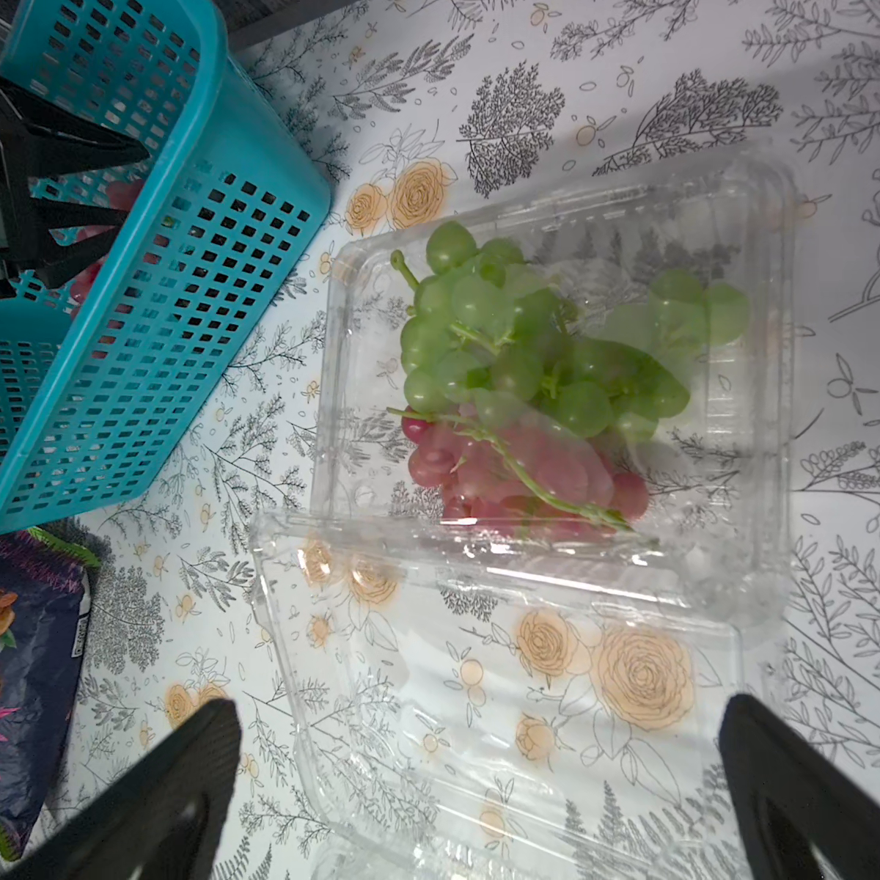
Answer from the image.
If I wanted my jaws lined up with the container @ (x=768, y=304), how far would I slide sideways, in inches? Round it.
For the container @ (x=768, y=304): 4 inches to the right.
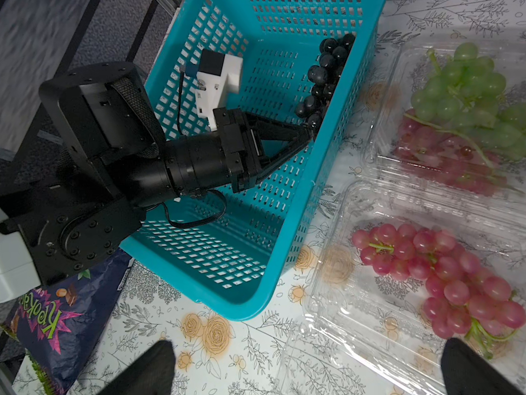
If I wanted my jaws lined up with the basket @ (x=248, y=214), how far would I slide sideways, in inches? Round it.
For the basket @ (x=248, y=214): 3 inches to the left.
